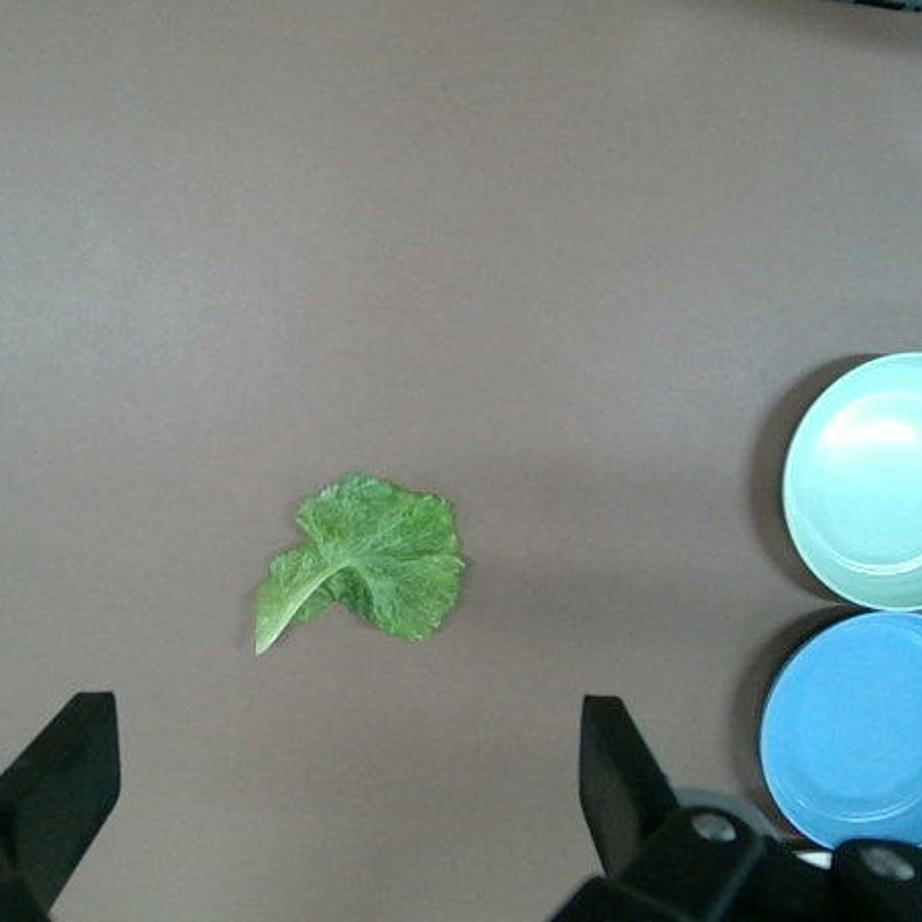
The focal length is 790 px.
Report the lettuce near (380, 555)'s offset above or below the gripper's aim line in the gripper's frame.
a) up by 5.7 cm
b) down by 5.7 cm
b) down by 5.7 cm
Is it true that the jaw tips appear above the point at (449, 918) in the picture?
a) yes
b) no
a) yes
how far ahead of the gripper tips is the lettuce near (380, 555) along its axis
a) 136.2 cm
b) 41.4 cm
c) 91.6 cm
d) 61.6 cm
b) 41.4 cm
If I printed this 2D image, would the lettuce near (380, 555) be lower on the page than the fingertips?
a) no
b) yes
a) no
